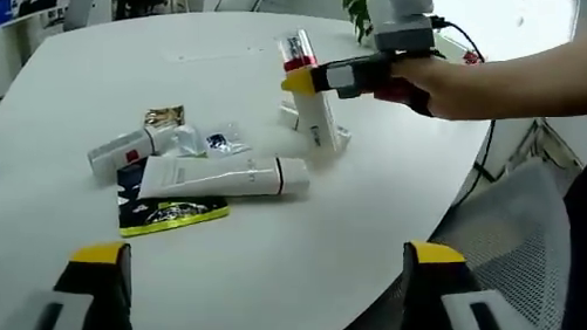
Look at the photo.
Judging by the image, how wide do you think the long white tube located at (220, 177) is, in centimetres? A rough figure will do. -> Something like 5 cm.
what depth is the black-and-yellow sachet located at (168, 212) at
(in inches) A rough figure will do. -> About 9 in.
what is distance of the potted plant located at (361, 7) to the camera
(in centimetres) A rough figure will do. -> Around 92 cm.
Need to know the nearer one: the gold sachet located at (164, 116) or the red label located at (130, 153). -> the red label
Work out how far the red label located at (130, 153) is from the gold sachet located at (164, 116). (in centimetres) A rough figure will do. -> 11 cm or so.
